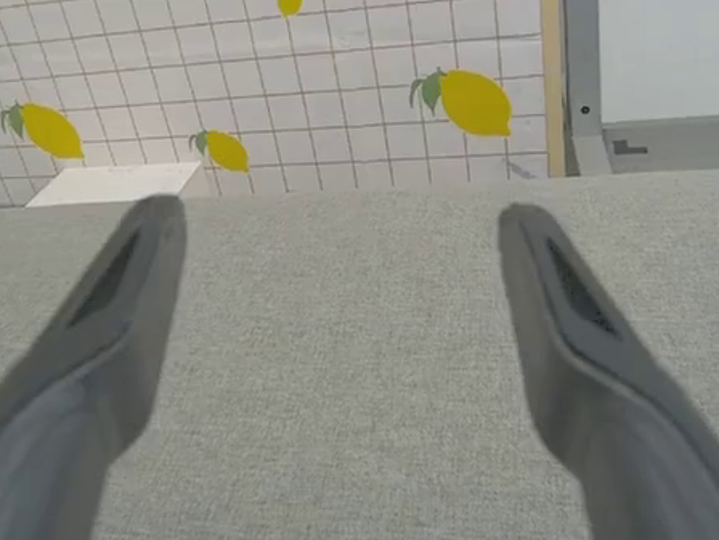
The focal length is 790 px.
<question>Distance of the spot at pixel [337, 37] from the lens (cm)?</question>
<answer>93.2 cm</answer>
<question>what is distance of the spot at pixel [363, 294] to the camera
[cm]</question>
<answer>38.5 cm</answer>
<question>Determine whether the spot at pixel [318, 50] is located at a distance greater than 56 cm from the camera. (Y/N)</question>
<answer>Y</answer>
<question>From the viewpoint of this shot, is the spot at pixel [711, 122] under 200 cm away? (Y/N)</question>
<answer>Y</answer>
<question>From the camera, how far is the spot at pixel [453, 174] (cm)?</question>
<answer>99.7 cm</answer>
